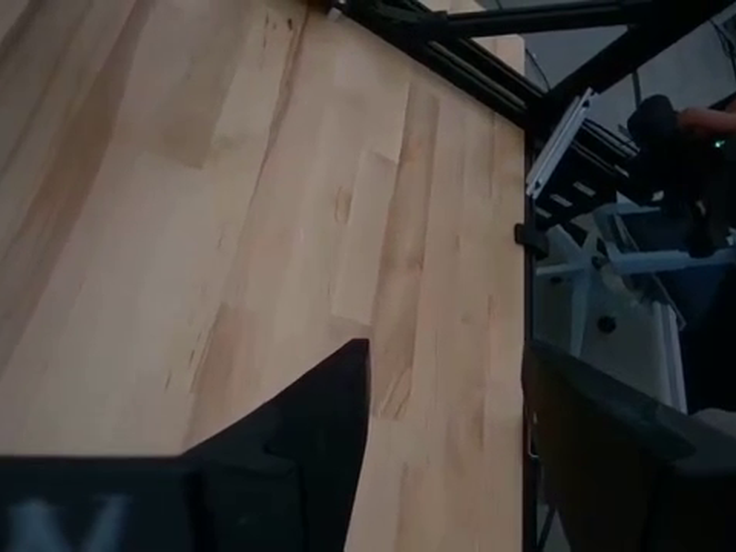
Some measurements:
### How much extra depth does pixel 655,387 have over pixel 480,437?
It's 165.3 centimeters farther away.

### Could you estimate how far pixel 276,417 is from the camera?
Pixel 276,417 sits about 7.1 centimeters away.

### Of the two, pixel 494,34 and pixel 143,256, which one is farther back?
Pixel 494,34 is further away.

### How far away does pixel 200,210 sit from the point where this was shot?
Roughly 41.5 centimeters from the viewpoint.

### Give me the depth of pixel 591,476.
The camera is 7.4 centimeters from pixel 591,476.

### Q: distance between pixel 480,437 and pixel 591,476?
approx 44.3 centimeters

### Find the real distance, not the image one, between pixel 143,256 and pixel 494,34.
It comes to 45.2 centimeters.

